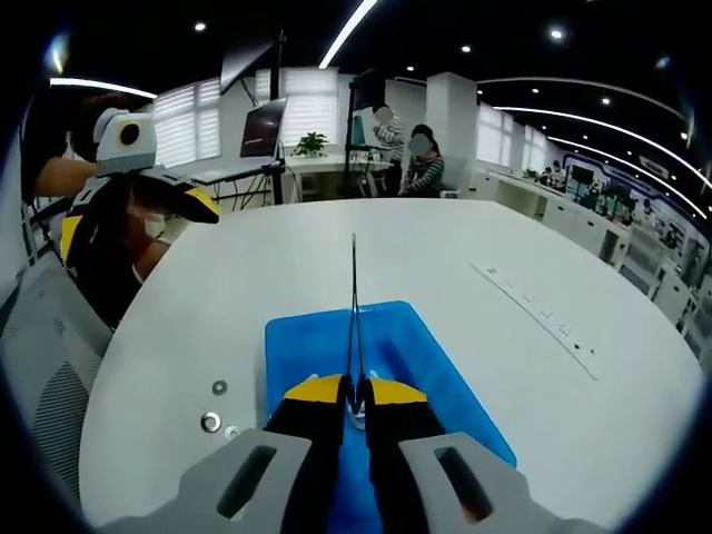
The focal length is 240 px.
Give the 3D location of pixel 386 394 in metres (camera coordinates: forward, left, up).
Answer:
(0.089, -0.012, -0.052)

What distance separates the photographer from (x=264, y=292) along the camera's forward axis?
293 millimetres

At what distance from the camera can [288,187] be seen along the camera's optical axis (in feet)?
8.08

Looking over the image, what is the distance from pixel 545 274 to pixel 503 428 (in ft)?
1.20

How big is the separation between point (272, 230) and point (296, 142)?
4.02m

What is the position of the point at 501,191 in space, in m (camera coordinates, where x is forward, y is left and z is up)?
(2.472, -1.836, 1.016)

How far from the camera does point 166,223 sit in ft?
9.41

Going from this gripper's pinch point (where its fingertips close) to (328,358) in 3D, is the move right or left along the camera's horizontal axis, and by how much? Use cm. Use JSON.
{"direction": "left", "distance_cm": 3.0}

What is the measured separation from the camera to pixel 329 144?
386.0 cm

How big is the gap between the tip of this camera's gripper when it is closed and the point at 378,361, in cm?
8.5

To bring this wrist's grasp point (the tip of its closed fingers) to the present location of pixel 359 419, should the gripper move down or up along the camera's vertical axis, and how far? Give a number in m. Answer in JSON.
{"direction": "down", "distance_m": 0.051}

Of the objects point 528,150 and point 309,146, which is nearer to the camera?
point 309,146

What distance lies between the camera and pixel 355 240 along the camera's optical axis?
0.44m

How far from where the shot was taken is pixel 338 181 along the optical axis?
2574 millimetres

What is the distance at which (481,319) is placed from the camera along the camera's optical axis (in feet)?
0.85

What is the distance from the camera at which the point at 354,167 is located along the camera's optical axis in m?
2.01

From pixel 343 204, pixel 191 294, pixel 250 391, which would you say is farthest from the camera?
pixel 343 204

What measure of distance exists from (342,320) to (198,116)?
4.82m

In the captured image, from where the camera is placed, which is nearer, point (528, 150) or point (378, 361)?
point (378, 361)

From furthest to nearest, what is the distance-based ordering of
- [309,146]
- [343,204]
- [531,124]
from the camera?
[531,124]
[309,146]
[343,204]

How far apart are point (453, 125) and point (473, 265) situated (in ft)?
13.41

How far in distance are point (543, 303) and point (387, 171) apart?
2.21m

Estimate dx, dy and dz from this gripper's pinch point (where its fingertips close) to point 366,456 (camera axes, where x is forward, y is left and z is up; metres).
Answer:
(0.001, -0.003, -0.067)

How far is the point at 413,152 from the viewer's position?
6.193ft

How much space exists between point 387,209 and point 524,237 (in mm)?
407

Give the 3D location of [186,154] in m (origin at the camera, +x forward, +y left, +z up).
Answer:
(3.073, 3.143, 2.161)
